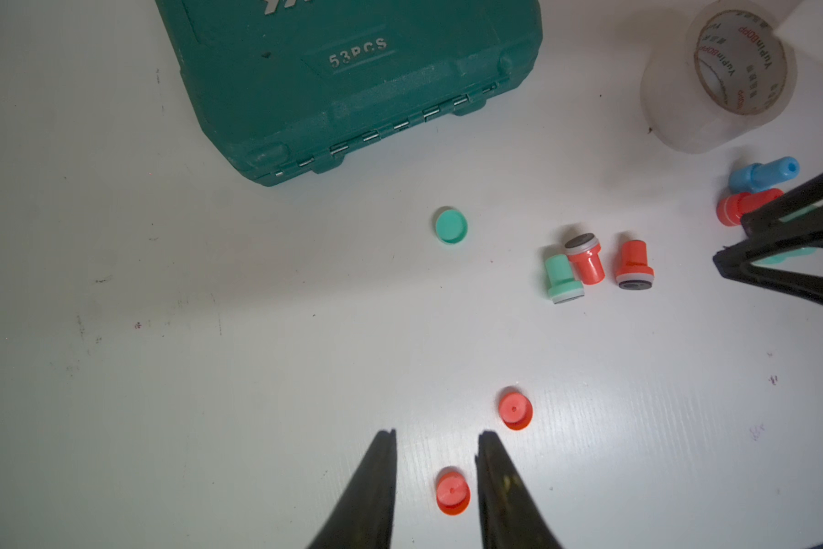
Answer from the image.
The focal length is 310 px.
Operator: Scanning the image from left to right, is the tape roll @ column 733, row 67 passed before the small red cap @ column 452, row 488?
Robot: no
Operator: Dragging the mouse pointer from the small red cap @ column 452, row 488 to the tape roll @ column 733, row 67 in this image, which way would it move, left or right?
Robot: right
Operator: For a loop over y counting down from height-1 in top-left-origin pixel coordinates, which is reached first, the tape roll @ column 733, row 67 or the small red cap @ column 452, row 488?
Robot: the small red cap
